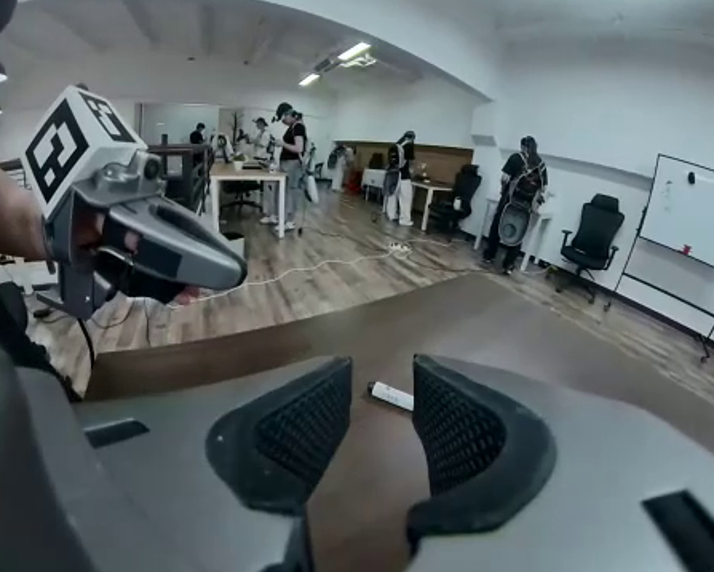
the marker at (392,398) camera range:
0.285 metres
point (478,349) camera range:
0.375 metres
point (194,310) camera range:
1.516 metres
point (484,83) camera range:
2.131 metres
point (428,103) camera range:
3.459 metres
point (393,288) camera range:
2.028 metres
